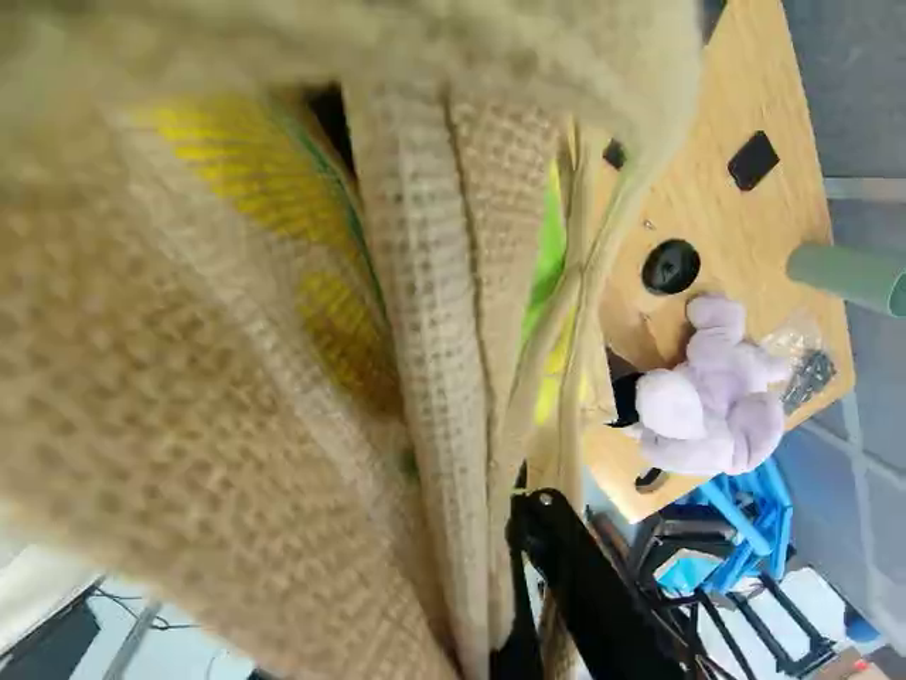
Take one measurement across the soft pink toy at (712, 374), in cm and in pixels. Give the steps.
True size ~ 28.4 cm
Edge pixels: (705, 473), (718, 297)
Size in pixels = sqrt((718 - 705)**2 + (473 - 297)**2) = 176 px
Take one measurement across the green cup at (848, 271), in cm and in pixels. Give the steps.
True size ~ 7.3 cm
Edge pixels: (845, 298), (852, 250)
Size in pixels = sqrt((852 - 845)**2 + (298 - 250)**2) = 49 px
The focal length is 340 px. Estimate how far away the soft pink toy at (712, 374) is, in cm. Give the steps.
Distance = focal length * true size / size in pixels = 340 * 28.4 / 176 = 54.9 cm
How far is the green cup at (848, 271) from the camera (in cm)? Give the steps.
Distance = focal length * true size / size in pixels = 340 * 7.3 / 49 = 50.7 cm
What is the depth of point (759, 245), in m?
0.56
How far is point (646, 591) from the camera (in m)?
1.36
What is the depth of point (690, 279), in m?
0.56
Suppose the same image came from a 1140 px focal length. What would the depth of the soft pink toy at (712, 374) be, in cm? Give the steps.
Distance = focal length * true size / size in pixels = 1140 * 28.4 / 176 = 184.0 cm
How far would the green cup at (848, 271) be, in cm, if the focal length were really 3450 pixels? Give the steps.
Distance = focal length * true size / size in pixels = 3450 * 7.3 / 49 = 514.0 cm
